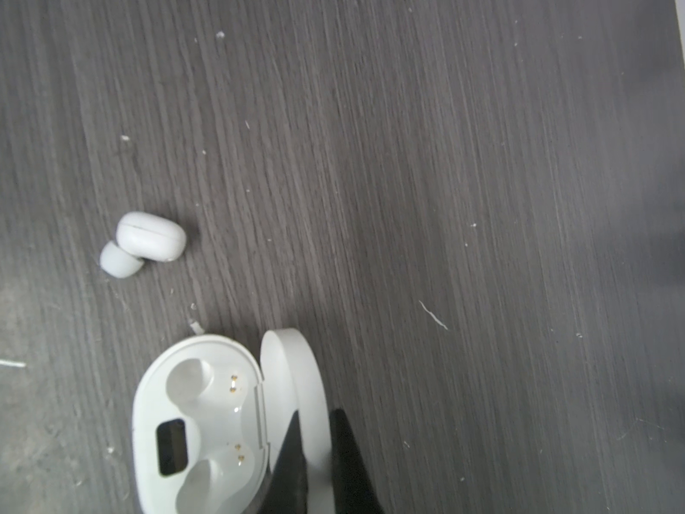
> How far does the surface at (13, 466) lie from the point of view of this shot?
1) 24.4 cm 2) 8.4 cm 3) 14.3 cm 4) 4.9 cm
2
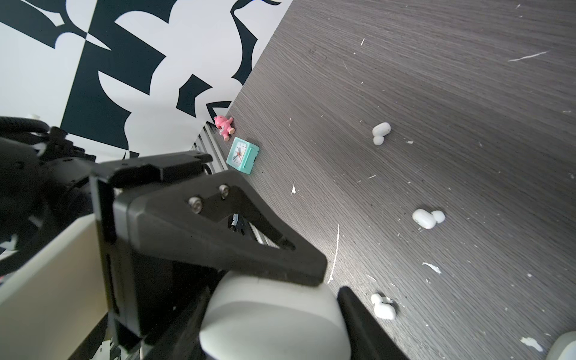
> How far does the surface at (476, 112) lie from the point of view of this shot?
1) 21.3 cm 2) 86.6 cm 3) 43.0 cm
1
